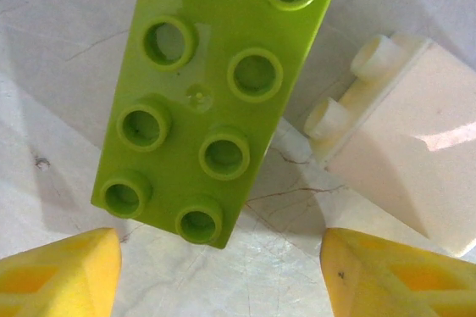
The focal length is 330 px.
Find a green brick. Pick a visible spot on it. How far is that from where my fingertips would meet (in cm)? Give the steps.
Where the fingertips would meet: pixel (220, 246), depth ≈ 9.3 cm
Green brick: pixel (215, 78), depth ≈ 6.6 cm
Forward = object depth - fingertip depth = 6.6 - 9.3 = -2.7 cm
Right of the fingertips ≈ -0.1 cm
Down from the fingertips ≈ -4.4 cm
Total distance = sqrt(forward^2 + right^2 + down^2) = sqrt((-2.7)^2 + (-0.1)^2 + (-4.4)^2) = 5.2 cm
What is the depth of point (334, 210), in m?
0.089
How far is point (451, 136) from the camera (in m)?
0.064
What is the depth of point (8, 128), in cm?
9.1
